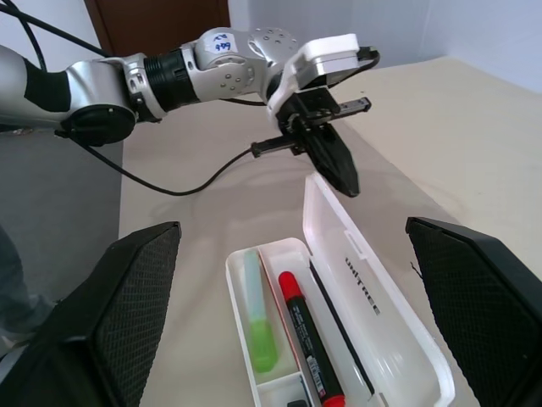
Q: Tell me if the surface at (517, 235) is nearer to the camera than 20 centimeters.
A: no
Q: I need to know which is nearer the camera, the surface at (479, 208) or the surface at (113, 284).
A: It's the surface at (113, 284).
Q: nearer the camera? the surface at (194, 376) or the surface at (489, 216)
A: The surface at (194, 376), by the look of it.
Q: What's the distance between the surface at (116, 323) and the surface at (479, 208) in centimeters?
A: It comes to 45.4 centimeters.
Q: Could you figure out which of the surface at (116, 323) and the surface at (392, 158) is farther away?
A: The surface at (392, 158) lies farther out.
